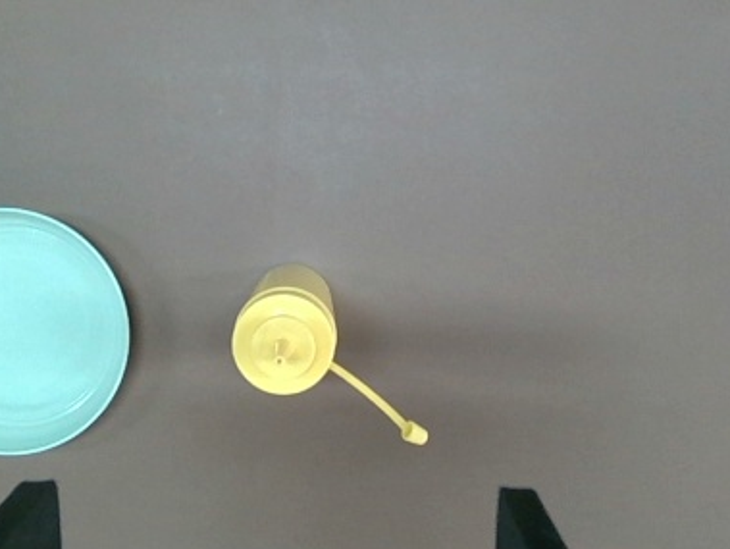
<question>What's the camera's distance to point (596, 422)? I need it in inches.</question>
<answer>24.6</answer>
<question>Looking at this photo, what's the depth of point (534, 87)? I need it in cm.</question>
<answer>59.0</answer>
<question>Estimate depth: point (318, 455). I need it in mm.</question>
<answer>621</answer>
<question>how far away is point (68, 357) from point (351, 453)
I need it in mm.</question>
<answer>244</answer>
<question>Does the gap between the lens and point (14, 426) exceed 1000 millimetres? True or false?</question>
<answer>False</answer>
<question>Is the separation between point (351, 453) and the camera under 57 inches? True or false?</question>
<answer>True</answer>
